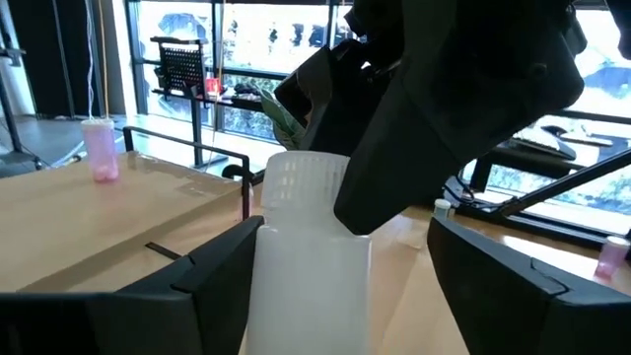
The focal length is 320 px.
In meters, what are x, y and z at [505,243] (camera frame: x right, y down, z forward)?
(0.342, 0.114, 0.580)

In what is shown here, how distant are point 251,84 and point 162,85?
50.64 inches

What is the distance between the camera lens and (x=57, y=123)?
3981 mm

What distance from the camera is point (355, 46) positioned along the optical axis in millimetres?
150

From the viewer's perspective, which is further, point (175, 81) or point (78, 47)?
point (78, 47)

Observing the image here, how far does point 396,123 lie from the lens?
0.281ft

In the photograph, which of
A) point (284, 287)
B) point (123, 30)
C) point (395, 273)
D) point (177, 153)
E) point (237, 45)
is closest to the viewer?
point (284, 287)

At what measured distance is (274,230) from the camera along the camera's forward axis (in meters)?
0.086

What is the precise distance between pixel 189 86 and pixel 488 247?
2679 mm

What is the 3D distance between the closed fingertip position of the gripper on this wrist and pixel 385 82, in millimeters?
80

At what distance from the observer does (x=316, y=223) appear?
0.273 ft

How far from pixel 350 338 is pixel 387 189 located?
1.65 inches

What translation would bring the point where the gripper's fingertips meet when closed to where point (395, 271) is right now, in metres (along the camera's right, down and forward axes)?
(0.105, 0.116, 0.364)

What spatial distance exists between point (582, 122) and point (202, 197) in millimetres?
3300

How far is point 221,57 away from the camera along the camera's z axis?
3841mm

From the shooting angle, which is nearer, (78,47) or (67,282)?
(67,282)

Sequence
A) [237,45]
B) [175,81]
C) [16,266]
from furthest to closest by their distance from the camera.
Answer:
[237,45] → [175,81] → [16,266]

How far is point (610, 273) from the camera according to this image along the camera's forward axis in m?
0.511

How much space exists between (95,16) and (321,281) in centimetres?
507.9

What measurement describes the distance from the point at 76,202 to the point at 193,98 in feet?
7.895

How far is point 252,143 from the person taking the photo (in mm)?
3650

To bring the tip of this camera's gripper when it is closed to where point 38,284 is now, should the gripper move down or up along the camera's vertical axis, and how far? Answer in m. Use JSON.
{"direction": "down", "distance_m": 0.044}

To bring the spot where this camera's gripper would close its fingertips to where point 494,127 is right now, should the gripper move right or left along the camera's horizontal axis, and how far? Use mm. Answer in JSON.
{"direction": "right", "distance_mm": 45}

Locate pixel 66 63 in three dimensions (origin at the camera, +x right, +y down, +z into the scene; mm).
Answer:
(-3050, -1416, 3820)

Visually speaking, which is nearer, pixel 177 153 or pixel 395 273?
pixel 395 273

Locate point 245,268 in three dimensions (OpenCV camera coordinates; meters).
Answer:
(-0.020, 0.023, 0.085)

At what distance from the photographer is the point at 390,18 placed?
13.7 centimetres
